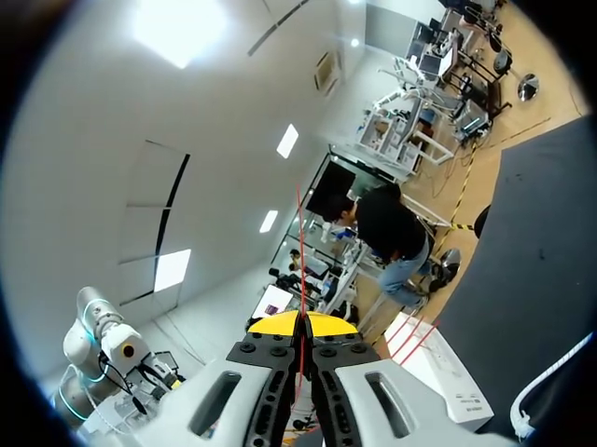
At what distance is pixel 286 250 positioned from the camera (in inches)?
240.65

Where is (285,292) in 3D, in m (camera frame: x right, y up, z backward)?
(-0.226, -0.832, -2.410)

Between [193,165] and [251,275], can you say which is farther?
[251,275]

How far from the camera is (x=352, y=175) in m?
2.102

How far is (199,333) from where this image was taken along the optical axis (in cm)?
240.1

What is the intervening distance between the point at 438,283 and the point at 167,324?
136.24 inches

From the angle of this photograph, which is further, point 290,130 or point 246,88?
point 290,130

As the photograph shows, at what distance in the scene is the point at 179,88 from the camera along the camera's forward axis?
1.065 meters

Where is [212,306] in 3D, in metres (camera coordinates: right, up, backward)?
(-1.699, -1.473, -3.168)

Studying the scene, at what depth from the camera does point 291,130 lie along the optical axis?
134.99 inches

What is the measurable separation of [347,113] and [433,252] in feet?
13.141

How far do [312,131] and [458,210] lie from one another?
12.363ft

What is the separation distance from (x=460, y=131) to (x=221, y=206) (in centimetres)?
349.9

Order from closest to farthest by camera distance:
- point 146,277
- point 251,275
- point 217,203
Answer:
1. point 146,277
2. point 217,203
3. point 251,275

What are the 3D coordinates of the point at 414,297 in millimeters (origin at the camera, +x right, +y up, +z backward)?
(953, -600, -1420)

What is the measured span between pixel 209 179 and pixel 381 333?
108.22 inches

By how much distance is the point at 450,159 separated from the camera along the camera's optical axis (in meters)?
2.140

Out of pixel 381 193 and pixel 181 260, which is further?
pixel 181 260

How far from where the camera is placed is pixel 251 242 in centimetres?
458.1

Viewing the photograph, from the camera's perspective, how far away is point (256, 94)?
199.9 cm

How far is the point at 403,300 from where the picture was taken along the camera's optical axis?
1.430 m

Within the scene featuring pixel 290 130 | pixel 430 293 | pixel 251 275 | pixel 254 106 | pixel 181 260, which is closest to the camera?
pixel 430 293

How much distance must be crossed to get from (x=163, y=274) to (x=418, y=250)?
2790mm
